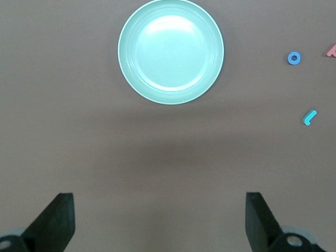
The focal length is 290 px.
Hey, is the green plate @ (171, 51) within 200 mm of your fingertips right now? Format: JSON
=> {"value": false}
